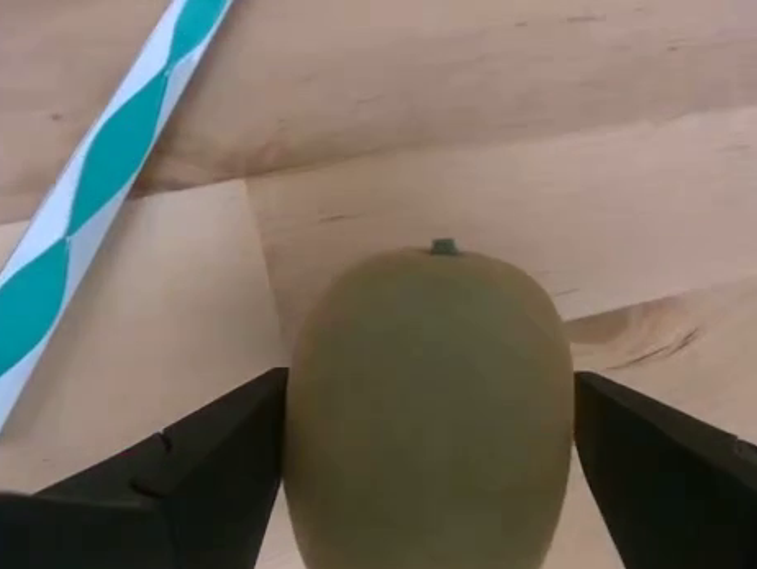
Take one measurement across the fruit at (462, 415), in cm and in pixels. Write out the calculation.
Actual size ≈ 5.0 cm
Edges: (287, 415), (571, 415)
Apparent size = 571 - 287 = 284 px
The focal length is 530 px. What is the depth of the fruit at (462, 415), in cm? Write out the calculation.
Distance from the camera = focal length * actual size / apparent size = 530 * 5.0 / 284 = 9.3 cm
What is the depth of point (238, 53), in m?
0.101
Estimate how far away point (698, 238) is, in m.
0.127
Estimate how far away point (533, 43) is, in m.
0.111
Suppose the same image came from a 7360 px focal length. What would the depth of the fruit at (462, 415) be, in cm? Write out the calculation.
Distance from the camera = focal length * actual size / apparent size = 7360 * 5.0 / 284 = 129.6 cm
